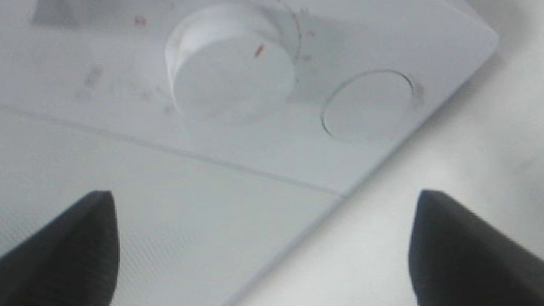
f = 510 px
> Along the approach direction, how far must the gripper still advance to reach the round button near [369, 103]?
Around 75 mm to go.
> Say the move that gets the fingers lined up with the round button near [369, 103].
The offset is 42 mm right and 1 mm up.
